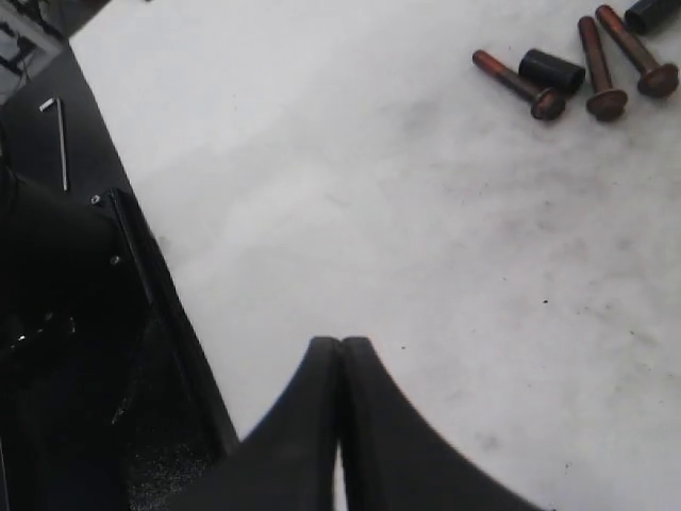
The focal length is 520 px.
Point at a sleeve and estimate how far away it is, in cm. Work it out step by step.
Position in the image: (551, 69)
Opposite edges: (520, 60), (581, 84)
Span in the image = sqrt((581 - 520)**2 + (84 - 60)**2) = 66 px
Physical span ~ 3.8 cm
Distance = focal length * physical span / span in the image = 520 * 3.8 / 66 = 29.9 cm
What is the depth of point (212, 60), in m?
0.47
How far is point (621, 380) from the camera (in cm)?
24.2
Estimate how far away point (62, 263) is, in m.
0.38
